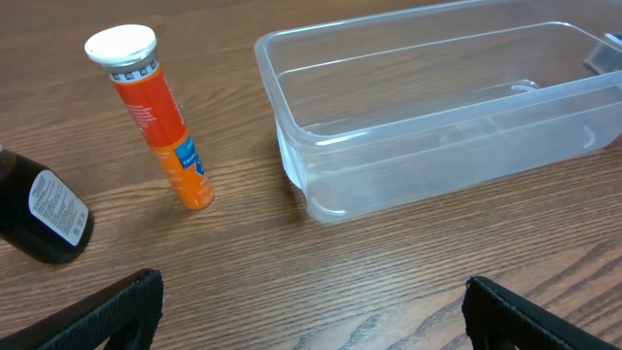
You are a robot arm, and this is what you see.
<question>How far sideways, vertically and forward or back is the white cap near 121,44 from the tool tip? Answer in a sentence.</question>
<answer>Travel 3.8 inches to the left, 2.5 inches up and 4.0 inches forward.</answer>
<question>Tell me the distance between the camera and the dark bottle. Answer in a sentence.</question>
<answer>I'd say 8.0 inches.</answer>
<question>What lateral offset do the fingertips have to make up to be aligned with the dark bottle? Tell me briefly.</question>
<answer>6.8 inches to the left, approximately.</answer>
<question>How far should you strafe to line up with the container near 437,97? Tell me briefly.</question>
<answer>5.4 inches to the right.</answer>
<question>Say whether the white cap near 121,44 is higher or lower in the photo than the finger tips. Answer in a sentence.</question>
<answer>The white cap near 121,44 is higher in the photo.</answer>
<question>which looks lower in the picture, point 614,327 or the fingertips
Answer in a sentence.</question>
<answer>In the picture, point 614,327 appears lower than the fingertips.</answer>
